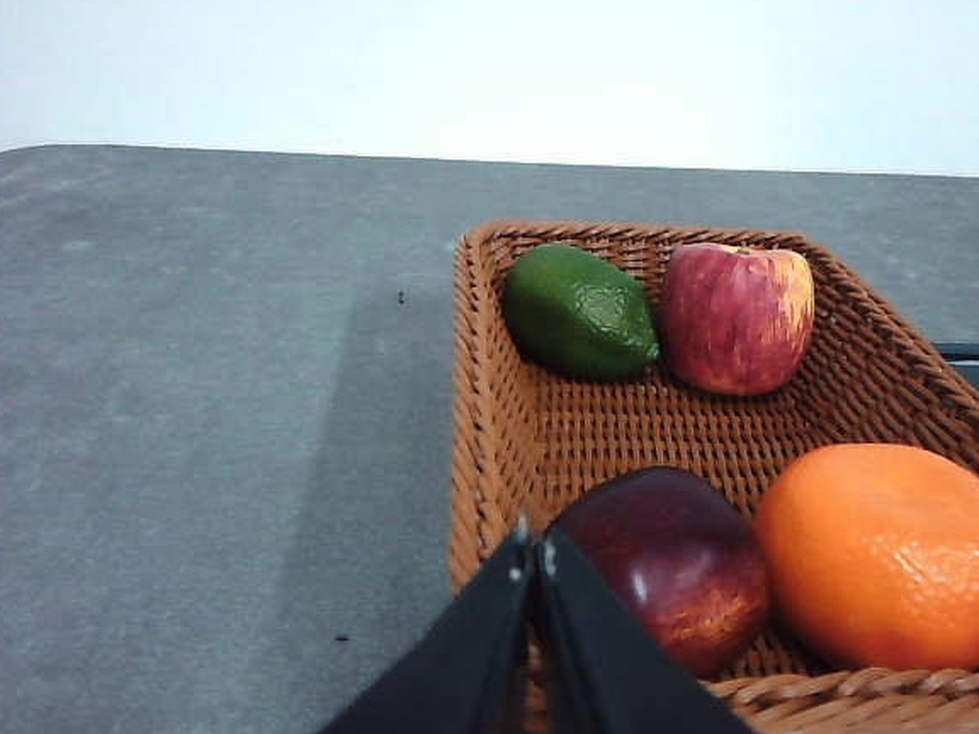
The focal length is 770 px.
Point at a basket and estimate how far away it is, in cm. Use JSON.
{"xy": [488, 403], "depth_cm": 26.3}
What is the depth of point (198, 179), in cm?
62.6
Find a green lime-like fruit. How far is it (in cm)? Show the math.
Pixel: (580, 313)
Opposite edges: (507, 278), (656, 353)
Size in the image = √((656 - 507)² + (353 - 278)²) = 167 px
Physical size ≈ 7.9 cm
Depth = focal length · physical size / size in the image = 770 · 7.9 / 167 = 36.4 cm
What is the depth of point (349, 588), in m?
0.274
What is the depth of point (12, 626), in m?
0.250
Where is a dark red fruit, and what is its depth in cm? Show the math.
Pixel: (673, 563)
Opposite edges: (615, 480), (752, 640)
Size in the image = √((752 - 615)² + (640 - 480)²) = 211 px
Physical size ≈ 5.6 cm
Depth = focal length · physical size / size in the image = 770 · 5.6 / 211 = 20.4 cm
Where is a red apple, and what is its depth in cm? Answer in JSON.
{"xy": [740, 316], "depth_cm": 33.7}
